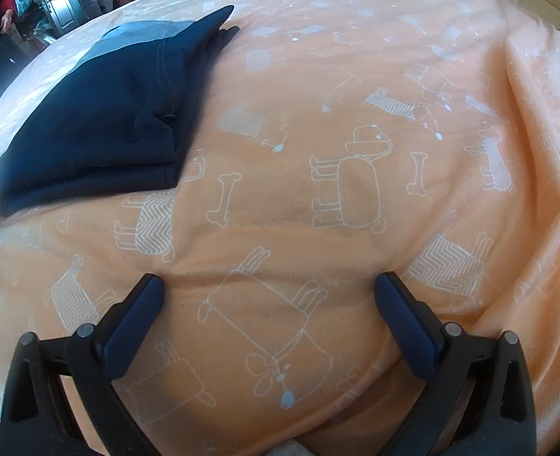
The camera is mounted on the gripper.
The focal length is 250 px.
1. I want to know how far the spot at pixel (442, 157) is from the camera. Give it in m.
About 0.118 m
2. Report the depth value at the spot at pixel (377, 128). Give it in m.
About 0.132 m
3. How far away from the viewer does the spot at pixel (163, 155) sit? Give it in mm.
About 118 mm
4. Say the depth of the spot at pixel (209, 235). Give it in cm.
About 10.9 cm
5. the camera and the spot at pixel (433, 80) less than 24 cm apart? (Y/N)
Y
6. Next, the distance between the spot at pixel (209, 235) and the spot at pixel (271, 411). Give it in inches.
About 3.2 in
